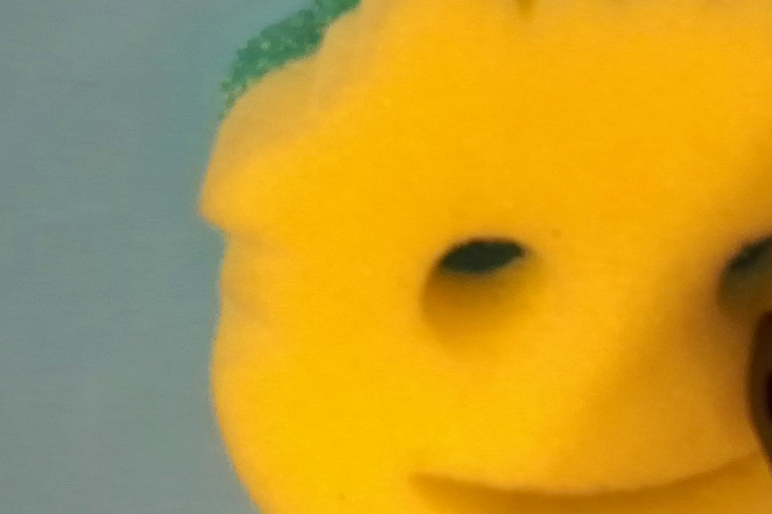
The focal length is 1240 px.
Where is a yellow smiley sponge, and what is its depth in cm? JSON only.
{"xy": [569, 104], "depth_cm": 13.3}
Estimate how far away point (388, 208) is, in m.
0.137
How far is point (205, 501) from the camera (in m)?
0.211
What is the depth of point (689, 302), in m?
0.148
